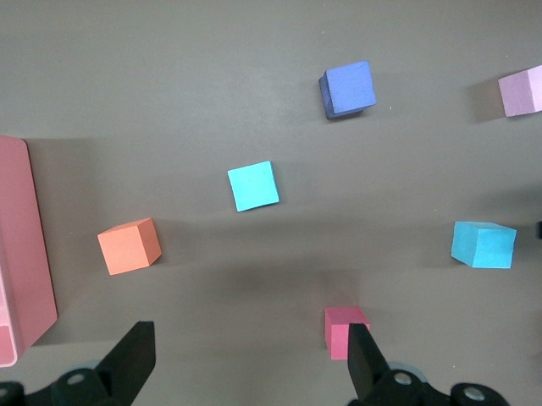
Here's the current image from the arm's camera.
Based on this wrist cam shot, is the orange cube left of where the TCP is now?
yes

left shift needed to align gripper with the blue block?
yes

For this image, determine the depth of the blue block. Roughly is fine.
I'd say 18 inches.

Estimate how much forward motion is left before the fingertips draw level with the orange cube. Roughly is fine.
Estimated 12 inches.

